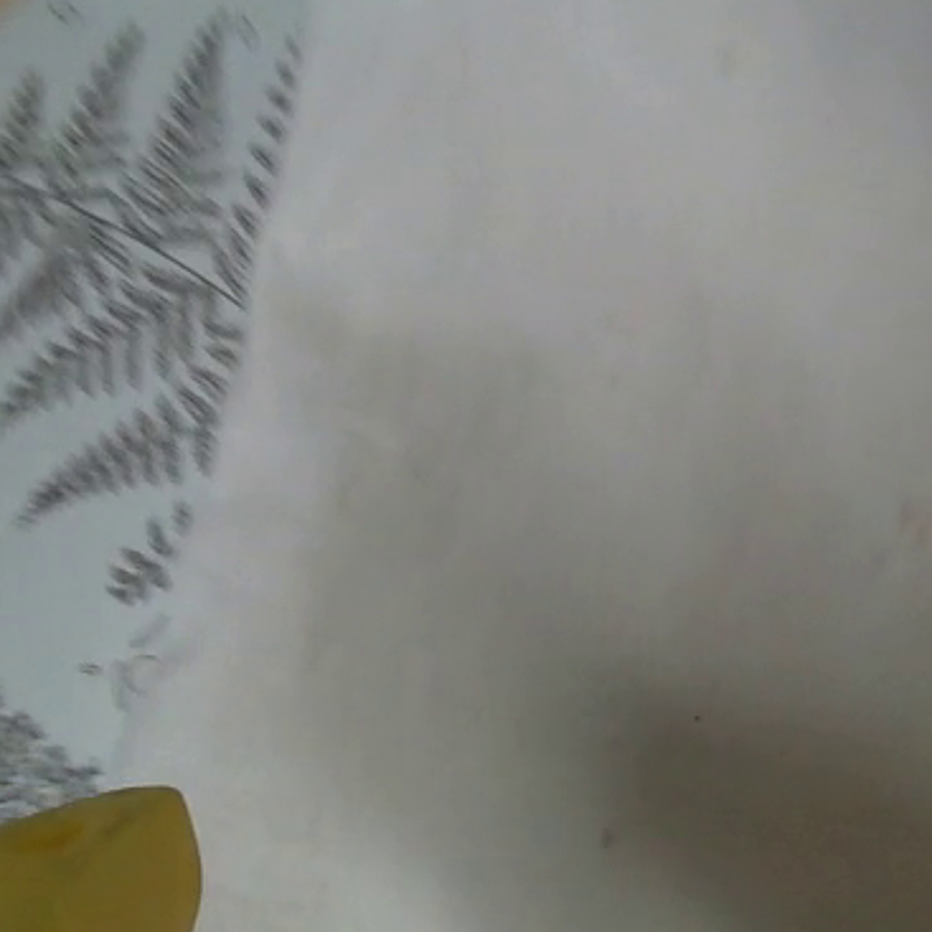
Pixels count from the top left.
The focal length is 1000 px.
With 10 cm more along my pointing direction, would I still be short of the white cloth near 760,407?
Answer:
Nope
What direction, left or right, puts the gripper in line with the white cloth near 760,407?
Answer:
Right
